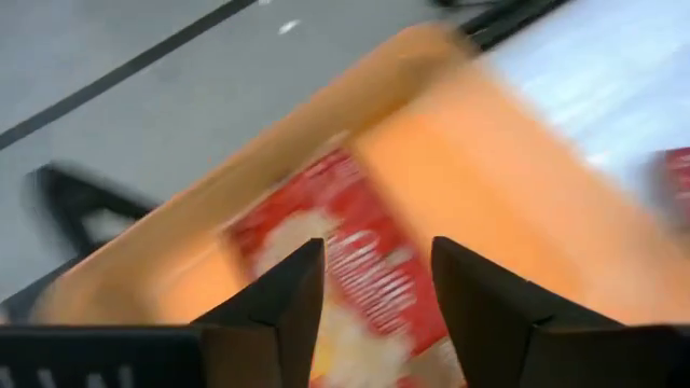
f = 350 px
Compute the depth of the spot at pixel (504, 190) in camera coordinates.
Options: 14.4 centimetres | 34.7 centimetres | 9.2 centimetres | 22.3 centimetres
22.3 centimetres
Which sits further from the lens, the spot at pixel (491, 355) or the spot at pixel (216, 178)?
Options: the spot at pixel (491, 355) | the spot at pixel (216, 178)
the spot at pixel (216, 178)
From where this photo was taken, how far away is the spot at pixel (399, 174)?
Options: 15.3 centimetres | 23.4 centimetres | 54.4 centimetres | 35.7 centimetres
23.4 centimetres
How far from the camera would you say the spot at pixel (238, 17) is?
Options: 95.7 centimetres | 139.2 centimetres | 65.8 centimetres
139.2 centimetres
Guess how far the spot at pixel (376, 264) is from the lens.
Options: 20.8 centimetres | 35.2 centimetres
20.8 centimetres
